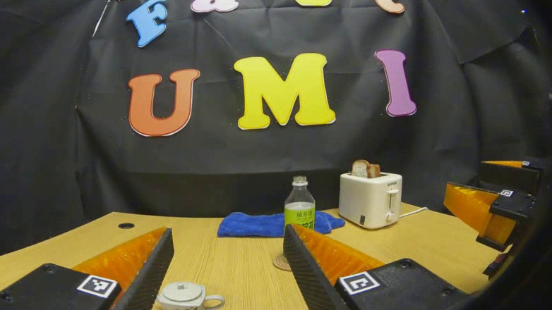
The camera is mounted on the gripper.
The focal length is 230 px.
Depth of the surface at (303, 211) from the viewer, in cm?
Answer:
Estimated at 38.6 cm.
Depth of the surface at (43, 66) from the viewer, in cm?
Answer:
Estimated at 45.8 cm.
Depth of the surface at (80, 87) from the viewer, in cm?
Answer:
Estimated at 67.6 cm.
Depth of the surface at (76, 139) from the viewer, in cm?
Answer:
Estimated at 66.9 cm.
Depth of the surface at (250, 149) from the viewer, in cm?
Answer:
Estimated at 75.3 cm.
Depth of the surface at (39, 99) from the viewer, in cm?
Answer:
Estimated at 46.9 cm.
